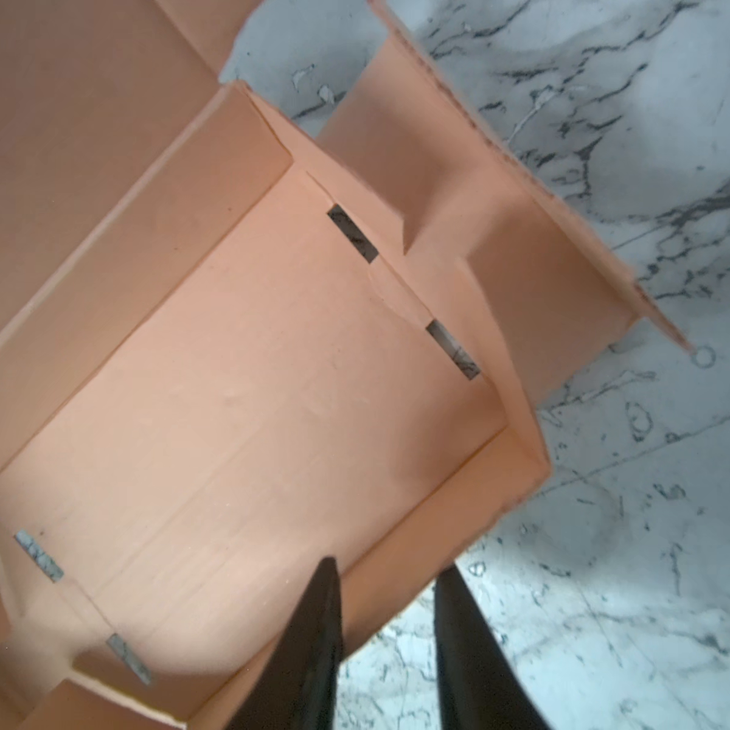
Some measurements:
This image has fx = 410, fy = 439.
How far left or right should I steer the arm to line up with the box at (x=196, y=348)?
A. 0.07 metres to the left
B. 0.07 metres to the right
A
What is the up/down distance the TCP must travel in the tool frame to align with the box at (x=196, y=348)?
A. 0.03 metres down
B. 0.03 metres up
B
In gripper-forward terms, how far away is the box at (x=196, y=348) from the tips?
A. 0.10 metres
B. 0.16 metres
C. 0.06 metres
C
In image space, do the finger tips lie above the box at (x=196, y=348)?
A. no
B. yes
A
